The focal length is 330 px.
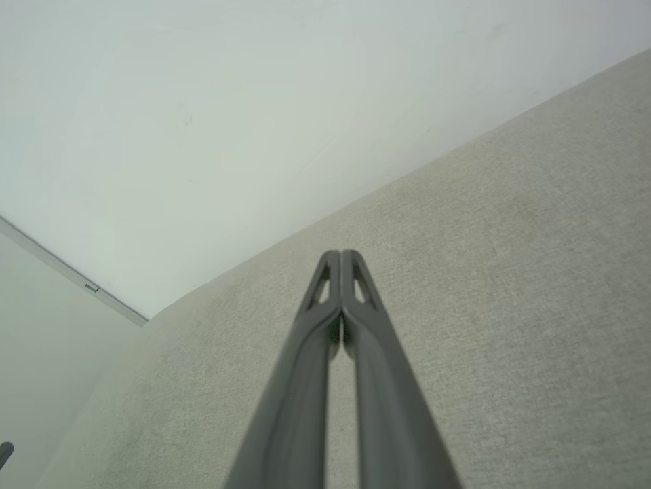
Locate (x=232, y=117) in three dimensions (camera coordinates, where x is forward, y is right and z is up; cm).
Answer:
(65.1, -18.3, 25.1)

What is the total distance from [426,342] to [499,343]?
0.165 ft

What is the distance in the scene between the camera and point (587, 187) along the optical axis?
0.809 ft

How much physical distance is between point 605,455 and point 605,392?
3.0 centimetres

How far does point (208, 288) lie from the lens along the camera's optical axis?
0.645 m

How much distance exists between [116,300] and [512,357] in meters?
1.193

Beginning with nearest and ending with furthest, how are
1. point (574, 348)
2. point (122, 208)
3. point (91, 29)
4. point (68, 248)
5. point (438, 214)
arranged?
point (574, 348), point (438, 214), point (91, 29), point (122, 208), point (68, 248)

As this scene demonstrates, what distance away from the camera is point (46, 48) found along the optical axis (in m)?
0.624

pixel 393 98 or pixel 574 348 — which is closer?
pixel 574 348

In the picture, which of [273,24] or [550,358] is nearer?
[550,358]

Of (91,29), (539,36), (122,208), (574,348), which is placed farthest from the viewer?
(122,208)

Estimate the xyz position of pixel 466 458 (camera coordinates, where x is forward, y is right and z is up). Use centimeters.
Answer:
(17.9, 7.9, -11.9)

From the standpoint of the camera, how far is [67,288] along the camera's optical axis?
99.3 centimetres

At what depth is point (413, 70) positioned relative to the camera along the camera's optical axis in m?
0.553

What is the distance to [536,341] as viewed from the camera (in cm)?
19.5

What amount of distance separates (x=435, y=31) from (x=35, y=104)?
817mm

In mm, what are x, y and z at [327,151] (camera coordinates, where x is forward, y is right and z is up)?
(665, 5, 187)

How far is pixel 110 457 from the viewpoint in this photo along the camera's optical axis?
0.402 m

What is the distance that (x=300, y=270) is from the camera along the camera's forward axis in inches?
17.09

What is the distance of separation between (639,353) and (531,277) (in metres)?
0.074

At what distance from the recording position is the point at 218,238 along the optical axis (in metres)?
0.852

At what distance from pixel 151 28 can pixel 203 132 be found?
19.3 cm

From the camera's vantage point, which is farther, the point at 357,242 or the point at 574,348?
the point at 357,242
